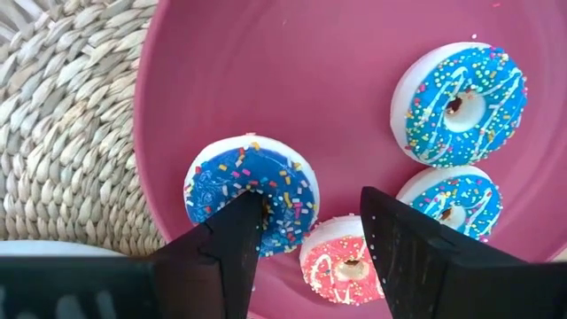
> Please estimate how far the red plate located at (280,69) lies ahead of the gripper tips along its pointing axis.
roughly 1.5 cm
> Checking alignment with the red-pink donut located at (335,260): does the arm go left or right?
right
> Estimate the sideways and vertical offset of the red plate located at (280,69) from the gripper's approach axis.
1.1 cm left / 4.9 cm up
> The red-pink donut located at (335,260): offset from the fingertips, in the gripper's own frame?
1.3 cm right / 3.1 cm down / 0.7 cm forward
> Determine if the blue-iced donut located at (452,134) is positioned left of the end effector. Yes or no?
no
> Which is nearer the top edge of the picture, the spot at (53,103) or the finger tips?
the spot at (53,103)
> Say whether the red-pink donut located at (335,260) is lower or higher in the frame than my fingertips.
lower
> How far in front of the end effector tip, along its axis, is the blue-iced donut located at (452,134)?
roughly 0.9 cm
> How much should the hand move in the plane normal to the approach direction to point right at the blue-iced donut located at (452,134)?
5.4 cm right / 2.6 cm up
